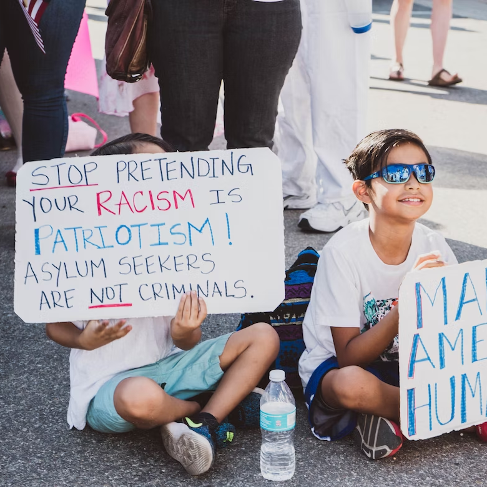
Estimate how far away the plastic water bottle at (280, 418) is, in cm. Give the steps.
Opposite edges: (278, 369), (277, 480)
True span ≈ 30.1 cm
Span in the image = √((278 - 277)² + (480 - 369)²) = 111 px
Focal length ≈ 810 px
Distance from the camera = focal length × true span / span in the image = 810 × 30.1 / 111 = 219.6 cm
